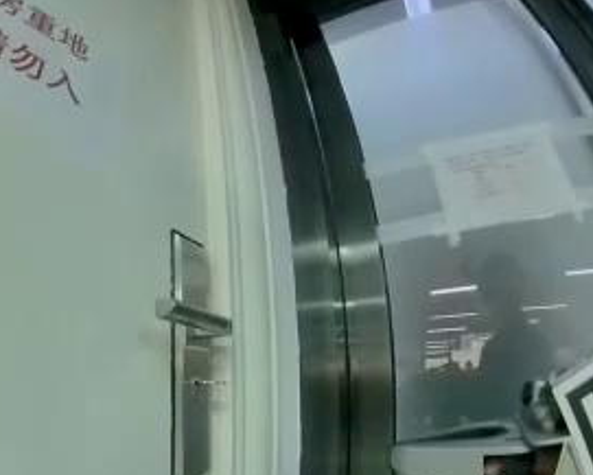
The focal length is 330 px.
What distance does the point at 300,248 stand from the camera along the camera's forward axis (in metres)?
0.850

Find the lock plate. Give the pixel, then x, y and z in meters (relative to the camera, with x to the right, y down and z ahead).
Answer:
(187, 360), at (-0.128, 0.148, 0.370)

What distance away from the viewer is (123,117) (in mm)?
397

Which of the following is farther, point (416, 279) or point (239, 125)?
point (416, 279)

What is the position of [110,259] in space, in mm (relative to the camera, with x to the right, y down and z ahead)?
(-187, 14, 306)

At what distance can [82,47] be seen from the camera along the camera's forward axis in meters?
0.359

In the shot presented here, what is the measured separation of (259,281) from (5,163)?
0.395 m

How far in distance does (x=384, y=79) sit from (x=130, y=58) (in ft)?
2.839

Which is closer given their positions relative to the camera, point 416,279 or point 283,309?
point 283,309

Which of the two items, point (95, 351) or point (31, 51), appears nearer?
point (95, 351)

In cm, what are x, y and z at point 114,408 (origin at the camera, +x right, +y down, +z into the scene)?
(-16.6, 16.0, 25.1)

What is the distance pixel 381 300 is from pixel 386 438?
0.328 m

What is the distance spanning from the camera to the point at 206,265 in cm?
47.6

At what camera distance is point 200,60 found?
68.8 cm

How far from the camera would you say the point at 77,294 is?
0.252m

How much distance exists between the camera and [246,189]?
1.948 feet

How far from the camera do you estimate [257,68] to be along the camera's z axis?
1.007m

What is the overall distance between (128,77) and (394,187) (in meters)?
0.729
